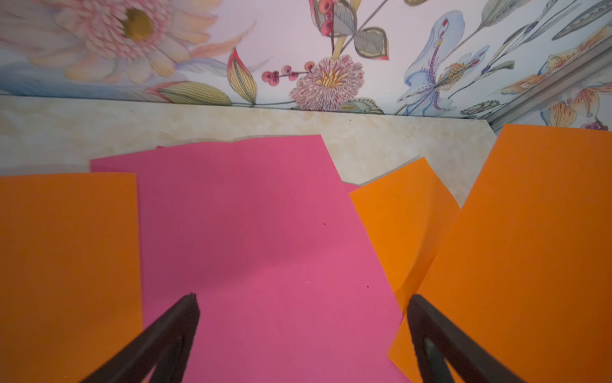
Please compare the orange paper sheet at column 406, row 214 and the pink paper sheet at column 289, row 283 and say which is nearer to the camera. the pink paper sheet
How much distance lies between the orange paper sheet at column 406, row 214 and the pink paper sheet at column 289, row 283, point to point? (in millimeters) 160 mm
